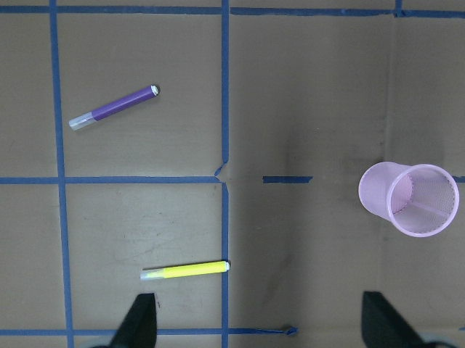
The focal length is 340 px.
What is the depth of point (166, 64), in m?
0.478
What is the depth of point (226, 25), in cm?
47.5
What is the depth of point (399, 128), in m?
0.495
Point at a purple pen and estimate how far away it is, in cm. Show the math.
Pixel: (149, 92)
Edges: (70, 126), (158, 88)
Apparent size = sqrt((158 - 70)^2 + (126 - 88)^2) = 96 px
Real size ≈ 13.5 cm
Distance from the camera = focal length * real size / apparent size = 340 * 13.5 / 96 = 47.8 cm
